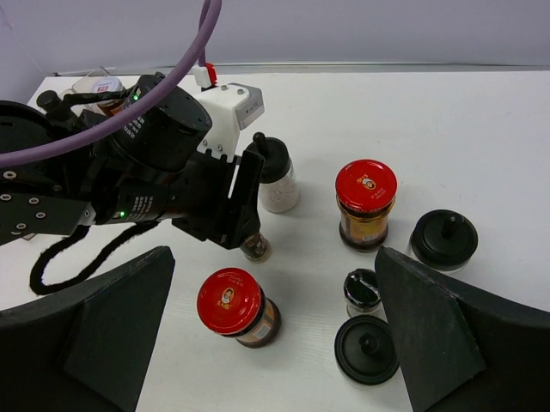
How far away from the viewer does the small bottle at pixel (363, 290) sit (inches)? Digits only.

13.4

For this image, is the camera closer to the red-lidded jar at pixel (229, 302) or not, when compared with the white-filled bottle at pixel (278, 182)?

yes

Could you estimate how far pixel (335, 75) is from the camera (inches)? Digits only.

25.4

